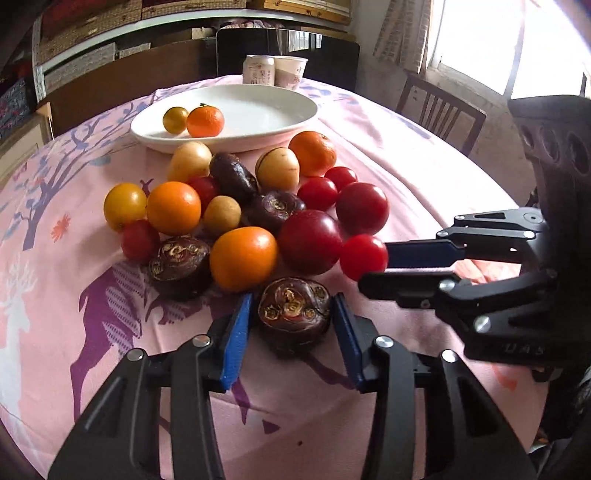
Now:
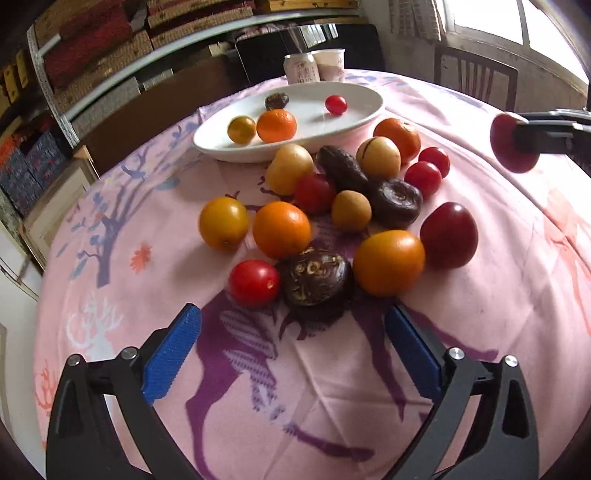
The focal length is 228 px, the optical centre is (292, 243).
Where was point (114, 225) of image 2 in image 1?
[48, 192]
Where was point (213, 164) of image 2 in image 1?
[143, 149]
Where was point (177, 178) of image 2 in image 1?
[109, 156]
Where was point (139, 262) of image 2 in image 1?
[58, 231]
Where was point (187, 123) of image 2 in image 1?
[139, 102]
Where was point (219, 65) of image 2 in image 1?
[194, 49]
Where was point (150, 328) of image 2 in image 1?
[53, 294]
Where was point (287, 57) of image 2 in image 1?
[249, 57]
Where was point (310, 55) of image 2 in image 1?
[271, 59]
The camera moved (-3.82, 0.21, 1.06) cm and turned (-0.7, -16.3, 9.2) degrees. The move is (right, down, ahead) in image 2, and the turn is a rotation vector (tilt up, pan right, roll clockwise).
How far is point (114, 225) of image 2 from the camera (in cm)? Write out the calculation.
Same point in image 1: (48, 192)
Lens distortion: too large to triangulate
Depth by eye ≈ 23.7 cm
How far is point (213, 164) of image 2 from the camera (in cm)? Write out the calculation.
Same point in image 1: (143, 149)
Lens distortion: too large to triangulate
Depth by eye ≈ 25.6 cm
